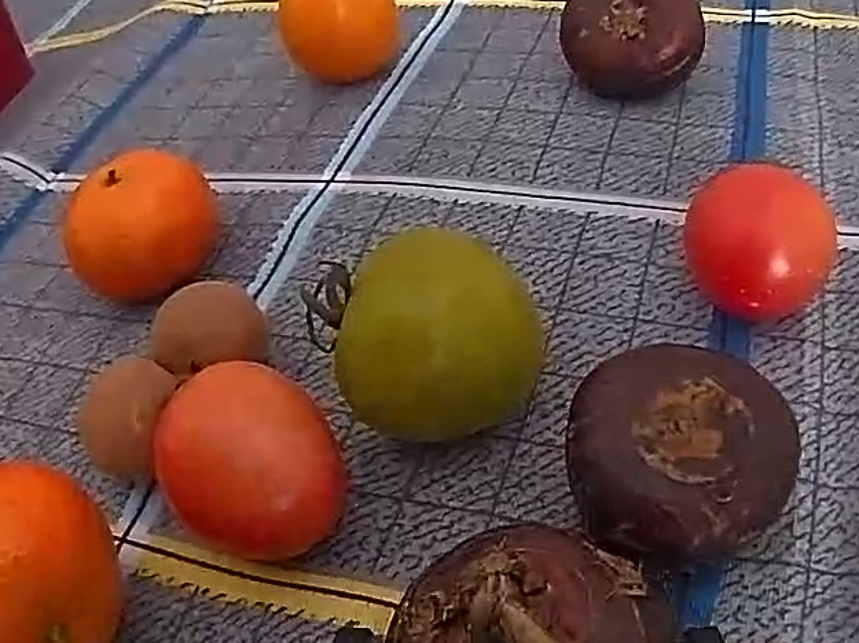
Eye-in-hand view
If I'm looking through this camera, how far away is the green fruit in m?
approximately 0.135 m
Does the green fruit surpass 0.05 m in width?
nope
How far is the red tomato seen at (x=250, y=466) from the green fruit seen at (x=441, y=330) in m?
approximately 0.037 m
